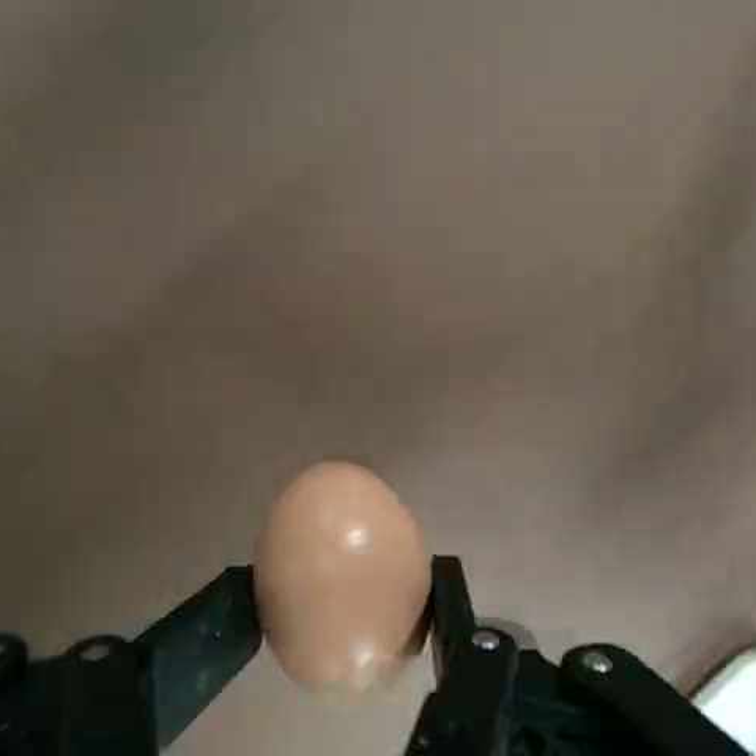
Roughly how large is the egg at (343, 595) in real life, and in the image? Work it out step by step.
Real span ≈ 5.3 cm
Opposite edges: (334, 461), (350, 694)
Span in the image = sqrt((350 - 334)^2 + (694 - 461)^2) = 234 px
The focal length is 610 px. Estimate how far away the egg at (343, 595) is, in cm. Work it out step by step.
Distance from the camera = focal length * real span / span in the image = 610 * 5.3 / 234 = 13.8 cm
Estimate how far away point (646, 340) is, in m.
0.317
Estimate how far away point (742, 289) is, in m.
0.328
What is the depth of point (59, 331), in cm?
23.5
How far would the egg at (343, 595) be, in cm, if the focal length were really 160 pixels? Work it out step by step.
Distance from the camera = focal length * real span / span in the image = 160 * 5.3 / 234 = 3.6 cm
